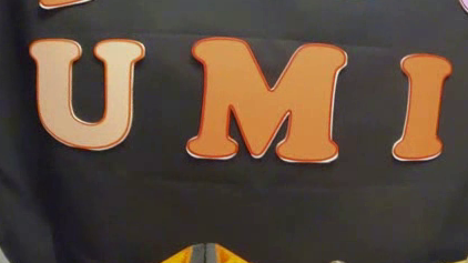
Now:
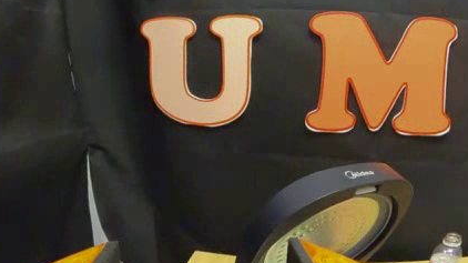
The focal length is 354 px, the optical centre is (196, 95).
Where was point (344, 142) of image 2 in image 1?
[227, 168]
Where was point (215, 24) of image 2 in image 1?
[99, 48]
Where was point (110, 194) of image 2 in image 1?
[5, 213]
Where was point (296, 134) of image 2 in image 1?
[179, 160]
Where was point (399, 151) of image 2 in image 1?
[285, 177]
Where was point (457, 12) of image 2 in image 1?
[349, 38]
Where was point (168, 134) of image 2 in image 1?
[57, 155]
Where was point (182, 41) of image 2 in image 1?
[68, 64]
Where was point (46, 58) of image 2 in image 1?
out of view
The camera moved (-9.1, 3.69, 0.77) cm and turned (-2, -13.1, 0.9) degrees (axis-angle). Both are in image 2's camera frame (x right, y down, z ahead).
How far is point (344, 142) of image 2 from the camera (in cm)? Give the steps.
In image 1: (227, 168)
Lens distortion: too large to triangulate
Depth ≈ 77.9 cm
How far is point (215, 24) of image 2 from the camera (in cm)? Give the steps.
In image 1: (99, 48)
Lens distortion: too large to triangulate
Depth ≈ 84.7 cm
